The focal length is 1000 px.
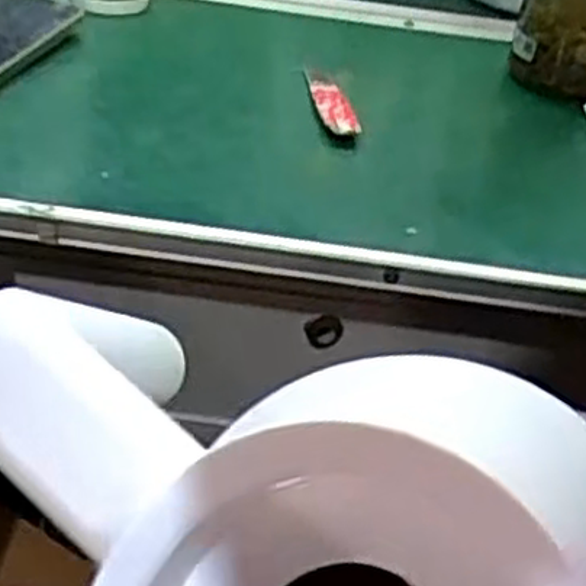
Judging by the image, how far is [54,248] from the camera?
0.515 meters

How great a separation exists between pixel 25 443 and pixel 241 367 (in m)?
0.386

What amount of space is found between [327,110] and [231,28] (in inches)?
8.19

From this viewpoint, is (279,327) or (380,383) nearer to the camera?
(380,383)

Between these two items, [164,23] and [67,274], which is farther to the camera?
[164,23]

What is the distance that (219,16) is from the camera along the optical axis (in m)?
0.796

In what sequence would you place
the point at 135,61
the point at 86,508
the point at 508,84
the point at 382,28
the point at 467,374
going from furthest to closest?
the point at 382,28 > the point at 508,84 > the point at 135,61 > the point at 467,374 > the point at 86,508

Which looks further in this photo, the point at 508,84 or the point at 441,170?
the point at 441,170

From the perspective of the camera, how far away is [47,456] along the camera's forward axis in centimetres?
19.4

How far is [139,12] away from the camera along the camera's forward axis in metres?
0.774

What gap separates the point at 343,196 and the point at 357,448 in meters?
0.635

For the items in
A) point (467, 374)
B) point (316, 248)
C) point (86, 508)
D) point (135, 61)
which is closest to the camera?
point (86, 508)

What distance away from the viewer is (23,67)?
639mm

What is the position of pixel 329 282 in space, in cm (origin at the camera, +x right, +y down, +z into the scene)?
(1.9, -0.6, 51.1)

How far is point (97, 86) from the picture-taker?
0.614 meters

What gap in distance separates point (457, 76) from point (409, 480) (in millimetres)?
682

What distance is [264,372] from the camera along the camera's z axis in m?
0.582

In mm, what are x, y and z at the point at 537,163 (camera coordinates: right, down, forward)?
(161, -85, 653)

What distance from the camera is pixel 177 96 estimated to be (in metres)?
0.638

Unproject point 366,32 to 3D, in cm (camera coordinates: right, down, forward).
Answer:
(6.0, -21.2, 79.9)

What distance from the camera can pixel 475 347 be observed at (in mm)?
575

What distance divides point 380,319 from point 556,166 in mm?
178

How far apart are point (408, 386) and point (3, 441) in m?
0.123
